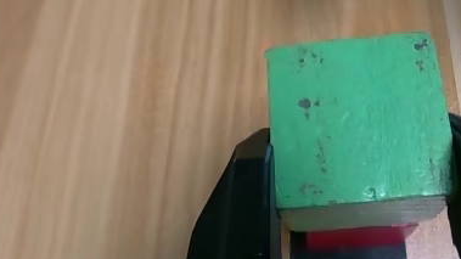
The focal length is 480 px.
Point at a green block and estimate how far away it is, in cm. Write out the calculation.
Location: (360, 129)
Edges: (271, 138), (449, 125)
Size in pixels = sqrt((449 - 271)^2 + (138 - 125)^2) = 178 px
Real size ≈ 4.1 cm
Depth = focal length * real size / size in pixels = 480 * 4.1 / 178 = 11.1 cm
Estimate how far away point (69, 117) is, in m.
0.23
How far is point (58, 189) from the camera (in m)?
0.22
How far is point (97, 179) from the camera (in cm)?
22.0
